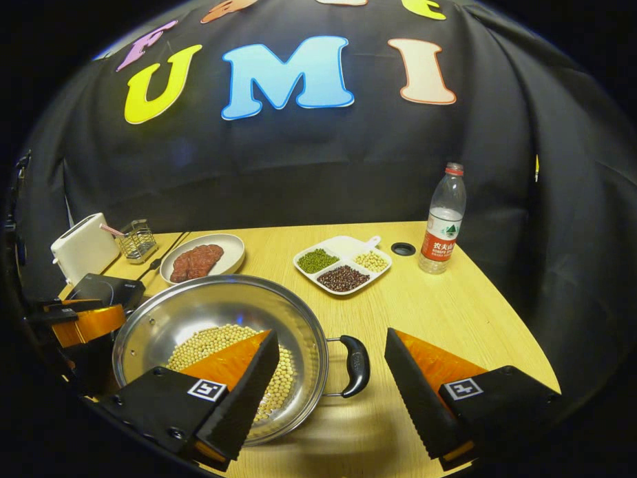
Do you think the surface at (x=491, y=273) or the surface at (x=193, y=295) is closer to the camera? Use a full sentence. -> Between the surface at (x=491, y=273) and the surface at (x=193, y=295), the one closer to the camera is the surface at (x=193, y=295).
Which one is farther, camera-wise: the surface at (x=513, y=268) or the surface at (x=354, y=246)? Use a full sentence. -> Of the surface at (x=513, y=268) and the surface at (x=354, y=246), the one farther from the camera is the surface at (x=513, y=268).
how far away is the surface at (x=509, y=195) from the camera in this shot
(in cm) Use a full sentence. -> The camera sees the surface at (x=509, y=195) at a depth of 48.5 centimeters.
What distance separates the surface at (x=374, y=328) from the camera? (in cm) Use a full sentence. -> From the lens, the surface at (x=374, y=328) is about 27.5 centimeters away.
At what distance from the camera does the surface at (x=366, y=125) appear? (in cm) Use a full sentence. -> From the viewpoint of this photo, the surface at (x=366, y=125) is 48.3 centimeters away.
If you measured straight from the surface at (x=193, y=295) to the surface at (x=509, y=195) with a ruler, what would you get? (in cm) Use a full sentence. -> A straight line from the surface at (x=193, y=295) to the surface at (x=509, y=195) would be 84.1 centimeters long.
